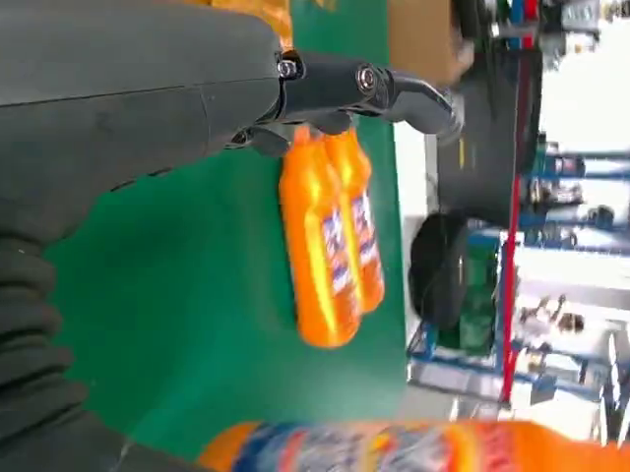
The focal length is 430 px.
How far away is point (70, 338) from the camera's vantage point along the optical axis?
30.3 centimetres

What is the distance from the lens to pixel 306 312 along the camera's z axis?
54.2cm

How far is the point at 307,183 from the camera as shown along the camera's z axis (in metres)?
0.499

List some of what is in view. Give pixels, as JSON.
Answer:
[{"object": "held bottle", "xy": [429, 448]}]

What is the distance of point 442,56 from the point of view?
0.751 m

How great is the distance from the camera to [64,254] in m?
0.298

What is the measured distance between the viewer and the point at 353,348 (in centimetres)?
71.8

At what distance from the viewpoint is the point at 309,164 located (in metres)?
0.505

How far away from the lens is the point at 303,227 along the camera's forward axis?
0.507 metres
